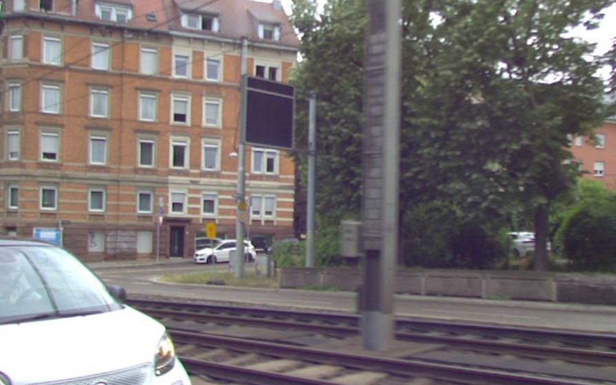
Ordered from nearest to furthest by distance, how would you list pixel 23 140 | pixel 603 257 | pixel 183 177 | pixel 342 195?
pixel 603 257
pixel 342 195
pixel 23 140
pixel 183 177

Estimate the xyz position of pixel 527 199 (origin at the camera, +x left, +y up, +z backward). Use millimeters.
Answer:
(-6871, -232, -21656)

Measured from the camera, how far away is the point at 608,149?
68.3 meters

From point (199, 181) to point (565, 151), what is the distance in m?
34.6

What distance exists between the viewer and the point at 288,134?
85.2ft

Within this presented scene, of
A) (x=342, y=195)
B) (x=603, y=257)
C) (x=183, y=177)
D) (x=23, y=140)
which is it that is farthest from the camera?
(x=183, y=177)

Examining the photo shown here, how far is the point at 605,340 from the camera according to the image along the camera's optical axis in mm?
9711

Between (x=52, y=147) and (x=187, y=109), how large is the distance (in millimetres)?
10017

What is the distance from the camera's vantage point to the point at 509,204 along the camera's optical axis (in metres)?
21.5

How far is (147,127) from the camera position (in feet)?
168

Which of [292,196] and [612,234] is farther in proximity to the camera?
[292,196]

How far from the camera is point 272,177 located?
54695 mm

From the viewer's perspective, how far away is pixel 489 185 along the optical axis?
845 inches

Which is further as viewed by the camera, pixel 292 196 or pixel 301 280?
pixel 292 196

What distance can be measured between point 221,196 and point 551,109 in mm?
34374

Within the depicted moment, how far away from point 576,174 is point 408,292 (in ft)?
21.4

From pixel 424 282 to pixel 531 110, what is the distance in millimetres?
6158

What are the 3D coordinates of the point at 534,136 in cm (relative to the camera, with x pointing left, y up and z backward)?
(-694, 165, -2124)

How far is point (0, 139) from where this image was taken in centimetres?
5087

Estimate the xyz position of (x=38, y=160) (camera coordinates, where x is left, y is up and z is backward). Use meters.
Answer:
(18.88, 2.10, -48.58)

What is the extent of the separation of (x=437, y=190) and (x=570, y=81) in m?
7.25

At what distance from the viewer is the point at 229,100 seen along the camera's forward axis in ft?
176
